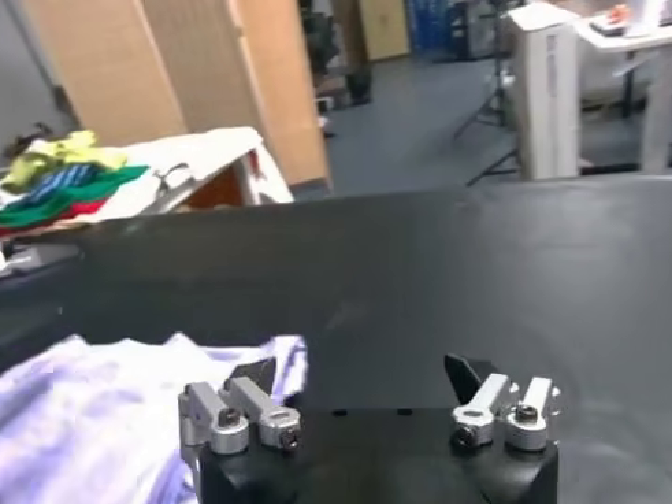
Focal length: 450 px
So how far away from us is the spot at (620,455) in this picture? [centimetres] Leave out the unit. 24.5
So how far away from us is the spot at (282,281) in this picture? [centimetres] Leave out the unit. 49.6
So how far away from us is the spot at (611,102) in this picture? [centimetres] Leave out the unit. 307.1
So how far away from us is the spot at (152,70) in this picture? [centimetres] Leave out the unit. 232.6
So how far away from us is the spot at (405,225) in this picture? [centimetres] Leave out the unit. 53.8
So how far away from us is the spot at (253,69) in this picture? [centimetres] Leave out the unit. 220.3
